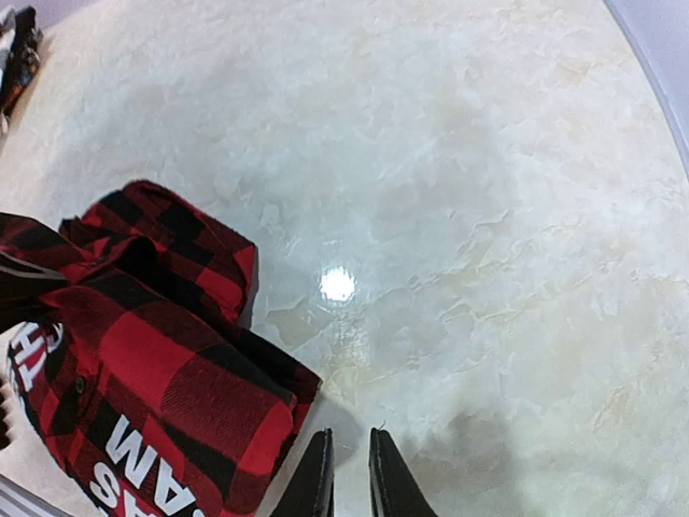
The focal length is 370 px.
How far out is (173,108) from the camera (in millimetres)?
301

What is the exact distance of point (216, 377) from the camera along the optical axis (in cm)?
13.1

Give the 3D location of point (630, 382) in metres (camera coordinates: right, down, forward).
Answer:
(0.194, 0.086, 0.188)

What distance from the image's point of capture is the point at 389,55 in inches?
11.04

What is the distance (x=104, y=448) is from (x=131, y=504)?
0.042 m

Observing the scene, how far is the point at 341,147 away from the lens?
0.858 feet

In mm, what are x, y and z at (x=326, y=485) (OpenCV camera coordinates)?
(-4, 49, 69)

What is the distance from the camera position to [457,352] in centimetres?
21.4

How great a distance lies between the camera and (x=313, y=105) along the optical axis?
0.276 m

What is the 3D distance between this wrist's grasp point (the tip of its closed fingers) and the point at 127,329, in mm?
108

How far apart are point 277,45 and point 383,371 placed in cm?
29.5

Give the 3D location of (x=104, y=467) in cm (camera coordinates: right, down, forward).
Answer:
(-16.1, 14.1, 18.0)

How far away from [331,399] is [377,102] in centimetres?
21.7

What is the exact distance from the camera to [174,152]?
285 mm

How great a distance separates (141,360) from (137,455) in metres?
0.102

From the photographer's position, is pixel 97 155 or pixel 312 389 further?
pixel 97 155

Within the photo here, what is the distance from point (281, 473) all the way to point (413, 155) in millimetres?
234

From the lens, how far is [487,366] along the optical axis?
0.209 meters

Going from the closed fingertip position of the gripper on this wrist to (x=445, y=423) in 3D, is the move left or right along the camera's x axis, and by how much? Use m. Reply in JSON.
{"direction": "right", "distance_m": 0.059}

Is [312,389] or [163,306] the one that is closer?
[163,306]

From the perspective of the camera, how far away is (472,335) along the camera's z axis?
8.47 inches

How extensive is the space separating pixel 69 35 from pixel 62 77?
4.99 inches

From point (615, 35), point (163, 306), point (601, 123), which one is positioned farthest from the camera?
point (615, 35)

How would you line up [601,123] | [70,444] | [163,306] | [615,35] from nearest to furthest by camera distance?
[163,306]
[70,444]
[601,123]
[615,35]

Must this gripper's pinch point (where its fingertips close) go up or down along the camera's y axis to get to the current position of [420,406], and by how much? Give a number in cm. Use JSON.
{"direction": "down", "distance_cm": 3.8}

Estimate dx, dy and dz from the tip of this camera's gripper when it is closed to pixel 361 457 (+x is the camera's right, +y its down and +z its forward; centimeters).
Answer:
(0.8, 7.1, 11.2)
